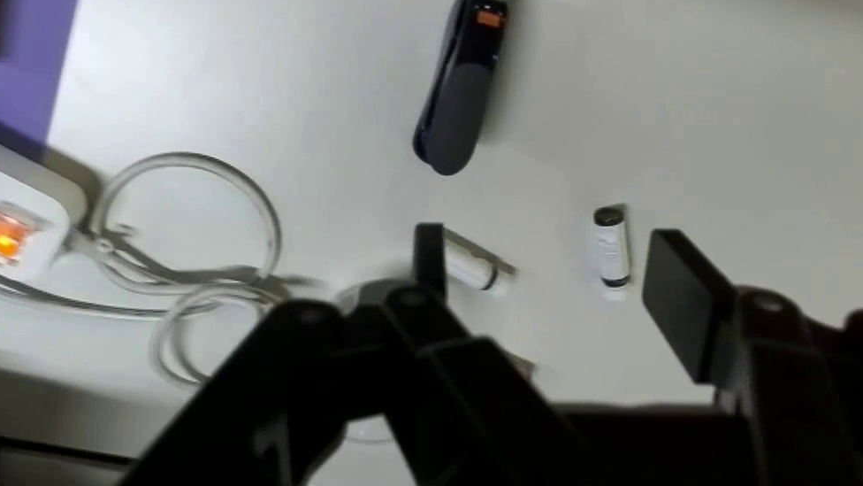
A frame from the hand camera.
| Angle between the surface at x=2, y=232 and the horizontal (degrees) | 4 |
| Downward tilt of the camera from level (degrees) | 64 |
